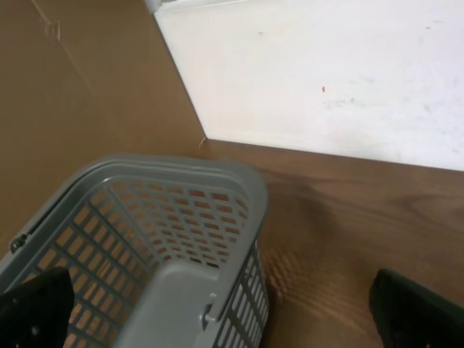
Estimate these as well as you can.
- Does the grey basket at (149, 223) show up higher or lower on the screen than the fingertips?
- higher
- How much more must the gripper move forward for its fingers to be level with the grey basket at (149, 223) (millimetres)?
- 364 millimetres
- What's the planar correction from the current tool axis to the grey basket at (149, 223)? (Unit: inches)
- 4.6 inches left, then 9.2 inches down
